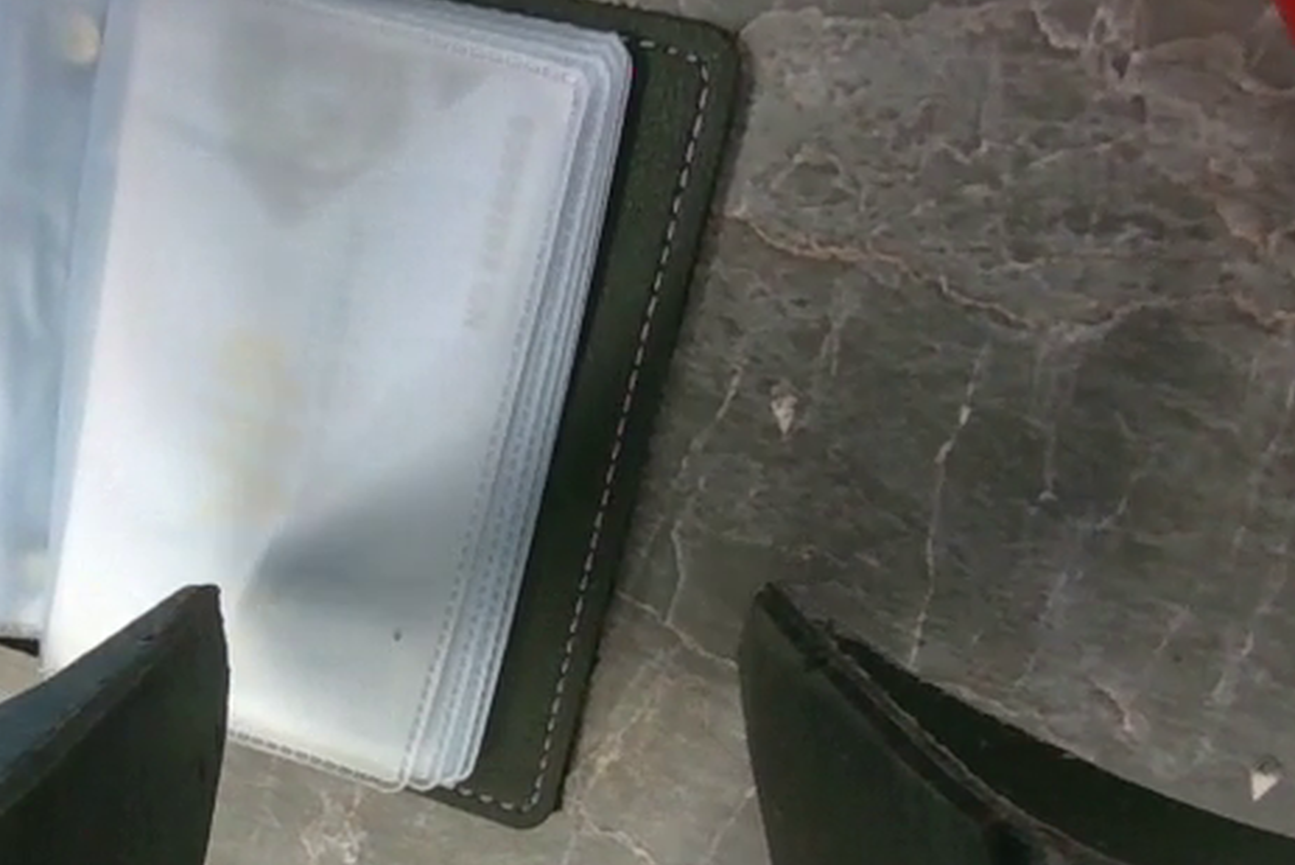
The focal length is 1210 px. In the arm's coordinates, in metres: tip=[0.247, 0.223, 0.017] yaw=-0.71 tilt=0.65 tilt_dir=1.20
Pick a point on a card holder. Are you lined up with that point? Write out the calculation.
Card holder: pixel (152, 233)
Spot straight below the gripper: (492, 598)
Gap right in the image ≈ -0.043 m
Gap up in the image ≈ 0.045 m
Image right, in the arm's axes = (cos(yaw), sin(yaw)) = (cos(-0.71), sin(-0.71)) = (0.758, -0.652)
Image up, in the arm's axes = (-sin(yaw), cos(yaw)) = (0.652, 0.758)
Move = gap right × image right + gap up × image up = -0.043 × (0.758, -0.652) + 0.045 × (0.652, 0.758) = (-0.003, 0.062) m
Target = tip + move = (0.247, 0.223) + (-0.003, 0.062) = (0.244, 0.285) m
Distance to move = √((-0.003)² + 0.062²) = 0.062 m
Lined up (within 0.02 m)? 0.062 ≥ 0.02, so no
